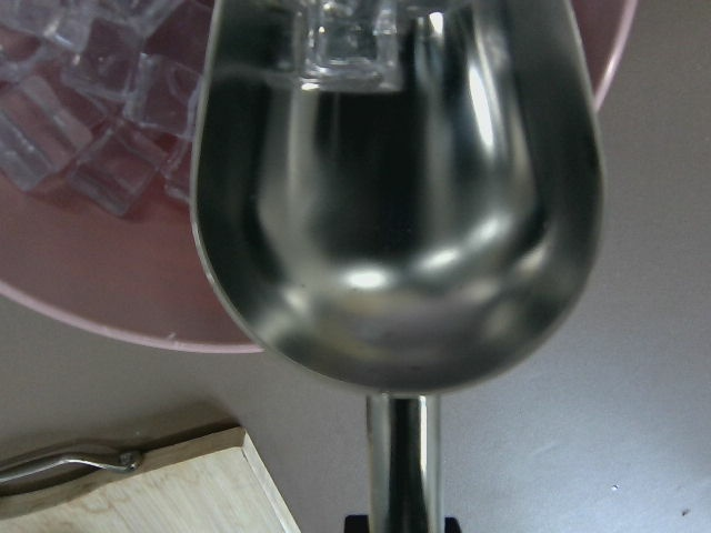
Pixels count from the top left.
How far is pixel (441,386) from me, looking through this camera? The range from the camera to pixel (441,386) is 12.2 cm.
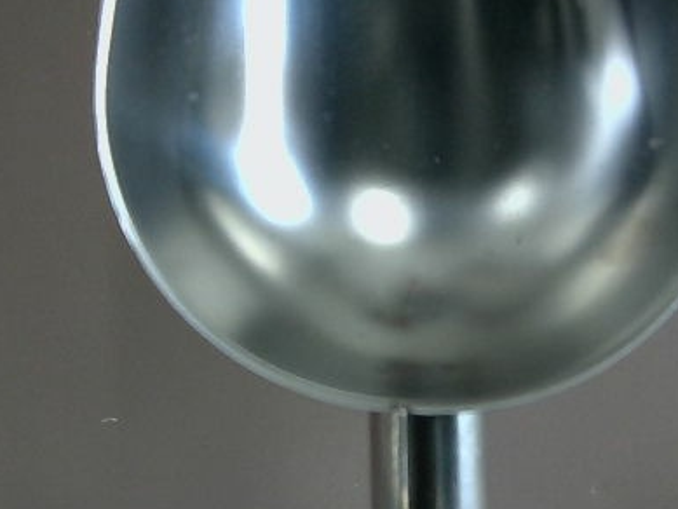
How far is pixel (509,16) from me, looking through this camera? The range from the camera to pixel (509,16) is 12.5 cm.
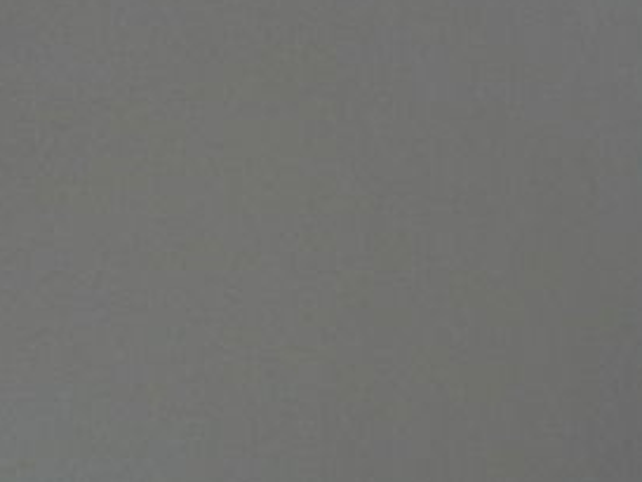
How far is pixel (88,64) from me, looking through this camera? The range from the camera to pixel (88,64) is 35.9 cm.
